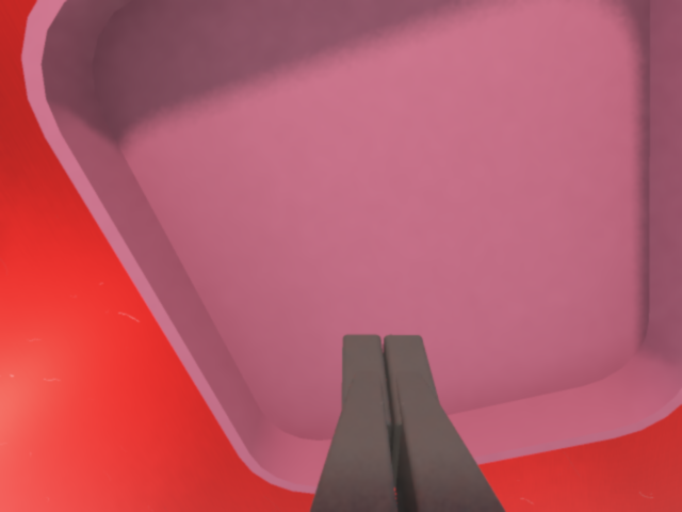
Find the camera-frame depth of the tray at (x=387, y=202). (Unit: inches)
Around 9.1 in.
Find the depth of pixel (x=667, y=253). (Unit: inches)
Around 8.8 in.
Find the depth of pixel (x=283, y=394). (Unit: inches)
Around 11.5 in.
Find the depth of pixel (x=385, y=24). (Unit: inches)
Around 7.6 in.
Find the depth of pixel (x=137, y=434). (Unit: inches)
Around 12.5 in.
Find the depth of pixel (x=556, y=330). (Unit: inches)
Around 10.4 in.
